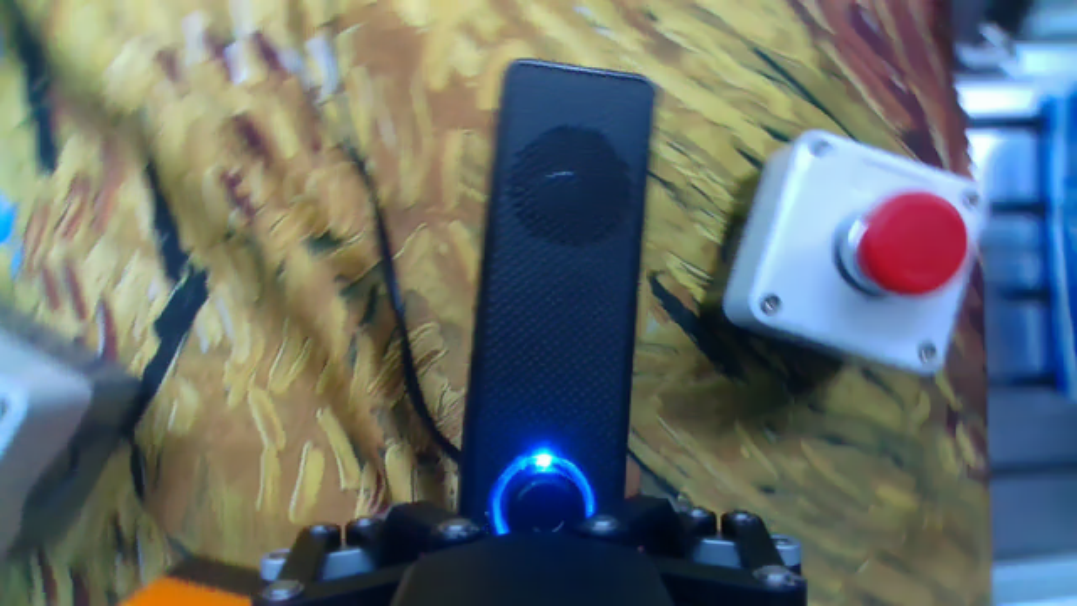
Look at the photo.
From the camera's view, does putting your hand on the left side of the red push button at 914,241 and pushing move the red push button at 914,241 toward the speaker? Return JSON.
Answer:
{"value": "no"}
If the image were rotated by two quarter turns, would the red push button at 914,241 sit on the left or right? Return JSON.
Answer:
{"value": "left"}
